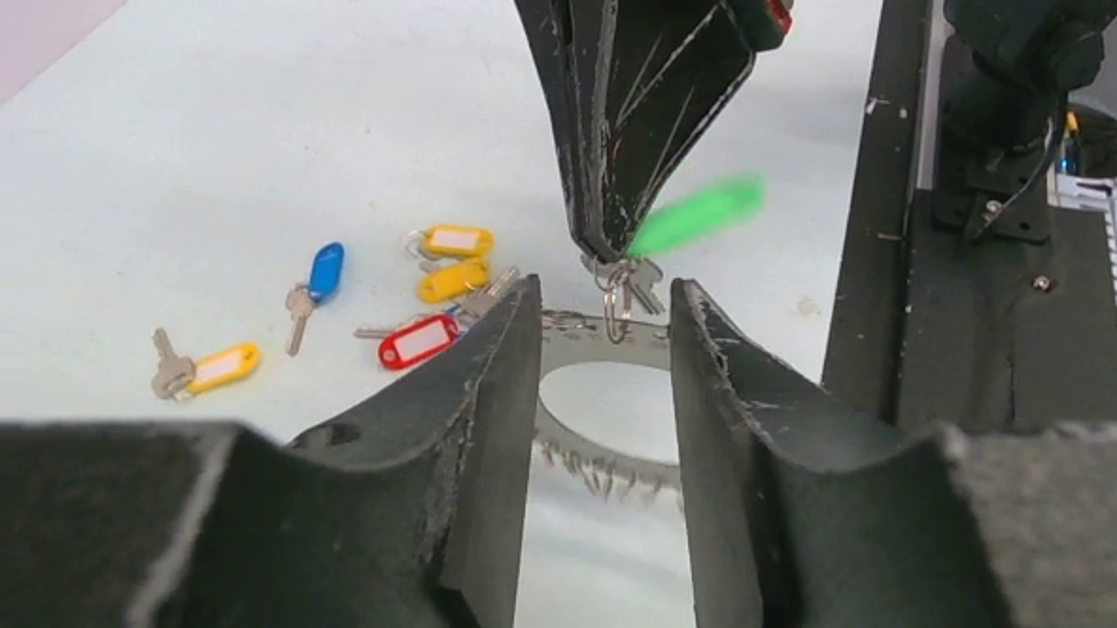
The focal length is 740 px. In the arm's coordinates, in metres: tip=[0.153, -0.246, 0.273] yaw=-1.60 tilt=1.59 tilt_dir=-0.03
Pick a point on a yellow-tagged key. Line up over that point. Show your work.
Yellow-tagged key: pixel (446, 284)
Going straight down, the gripper lands at: (648, 604)
Error right in the image ≈ -0.122 m
Error up in the image ≈ 0.185 m
Image right, in the arm's axes = (cos(yaw), sin(yaw)) = (cos(-1.60), sin(-1.60)) = (-0.029, -1.000)
Image up, in the arm's axes = (-sin(yaw), cos(yaw)) = (1.000, -0.029)
Move = error right × image right + error up × image up = -0.122 × (-0.029, -1.000) + 0.185 × (1.000, -0.029) = (0.189, 0.117) m
Target = tip + move = (0.153, -0.246) + (0.189, 0.117) = (0.342, -0.129) m
Length of the move = √(0.189² + 0.117²) = 0.222 m
Lined up to begin with (within 0.02 m)? 0.222 ≥ 0.02, so no
